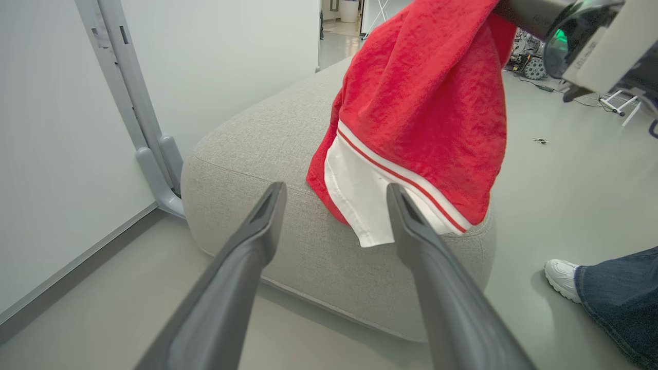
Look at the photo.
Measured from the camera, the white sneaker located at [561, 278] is 60.4 cm away.
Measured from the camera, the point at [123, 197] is 59.7 cm away.
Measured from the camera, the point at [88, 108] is 48.3 cm away.
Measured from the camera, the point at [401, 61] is 19.9 cm away.
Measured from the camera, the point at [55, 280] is 49.1 cm away.
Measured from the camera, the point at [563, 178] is 107.7 cm away.
